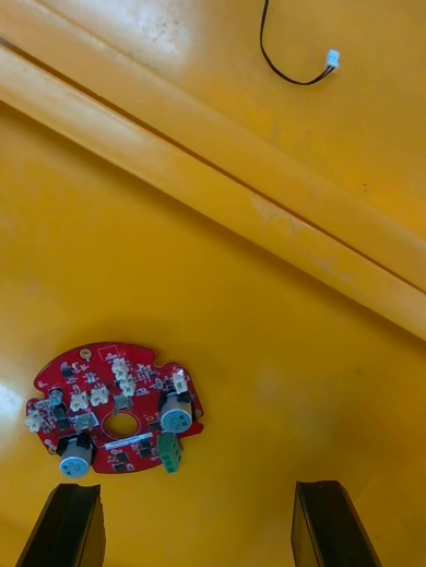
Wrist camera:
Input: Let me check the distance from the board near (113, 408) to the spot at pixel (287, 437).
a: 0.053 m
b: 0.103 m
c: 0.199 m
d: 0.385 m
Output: b: 0.103 m
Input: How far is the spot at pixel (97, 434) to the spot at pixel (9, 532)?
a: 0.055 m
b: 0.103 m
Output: b: 0.103 m
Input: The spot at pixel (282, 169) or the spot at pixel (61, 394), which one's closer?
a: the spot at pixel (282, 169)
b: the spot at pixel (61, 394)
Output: a: the spot at pixel (282, 169)
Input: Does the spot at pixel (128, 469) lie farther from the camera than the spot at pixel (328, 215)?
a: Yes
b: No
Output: a: Yes
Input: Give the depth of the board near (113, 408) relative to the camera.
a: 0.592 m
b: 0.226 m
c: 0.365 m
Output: b: 0.226 m
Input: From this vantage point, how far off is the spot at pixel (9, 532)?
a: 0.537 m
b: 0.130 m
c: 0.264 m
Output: c: 0.264 m
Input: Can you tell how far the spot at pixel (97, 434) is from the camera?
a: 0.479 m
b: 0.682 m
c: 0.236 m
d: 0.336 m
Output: c: 0.236 m
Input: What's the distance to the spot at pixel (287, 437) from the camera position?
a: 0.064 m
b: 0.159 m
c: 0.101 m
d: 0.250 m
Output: d: 0.250 m
